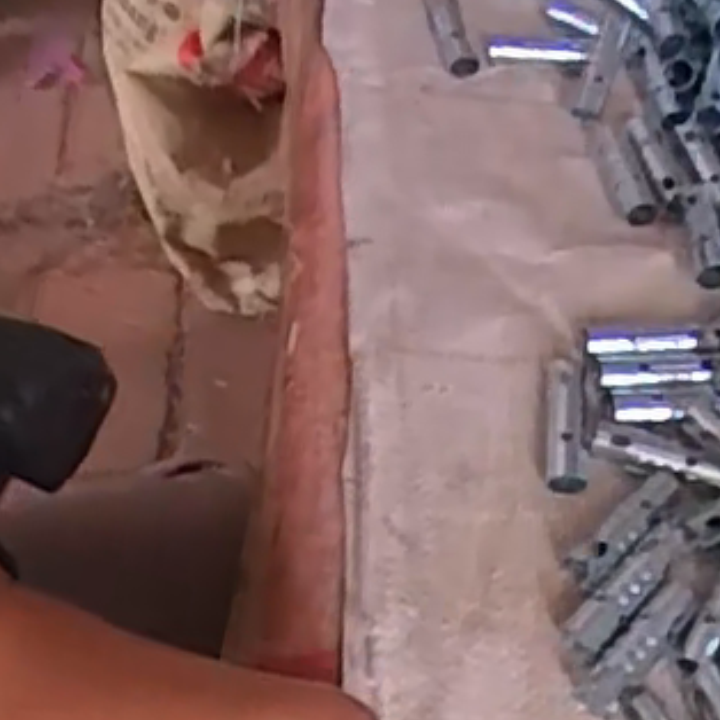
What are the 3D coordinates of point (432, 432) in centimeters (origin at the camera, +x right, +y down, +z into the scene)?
(2.0, 2.0, 36.3)

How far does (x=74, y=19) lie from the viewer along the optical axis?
1.184 meters

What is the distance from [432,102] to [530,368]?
111 millimetres

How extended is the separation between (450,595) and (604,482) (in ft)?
0.176

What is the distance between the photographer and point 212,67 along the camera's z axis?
77.8 cm

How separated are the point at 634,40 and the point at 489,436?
17.1 centimetres

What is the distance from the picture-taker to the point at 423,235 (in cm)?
39.9

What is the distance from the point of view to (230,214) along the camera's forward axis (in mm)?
865

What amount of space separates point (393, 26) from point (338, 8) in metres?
0.021

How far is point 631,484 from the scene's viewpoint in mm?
353

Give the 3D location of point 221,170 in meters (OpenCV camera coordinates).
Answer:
(-0.090, -0.124, 0.850)

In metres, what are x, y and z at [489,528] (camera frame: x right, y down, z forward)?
(0.035, 0.044, 0.348)

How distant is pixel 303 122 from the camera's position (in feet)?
1.455

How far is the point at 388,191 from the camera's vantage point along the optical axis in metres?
0.406

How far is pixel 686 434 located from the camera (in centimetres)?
35.2

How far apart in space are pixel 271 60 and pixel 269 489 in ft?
1.490

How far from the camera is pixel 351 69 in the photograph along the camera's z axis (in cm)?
44.2
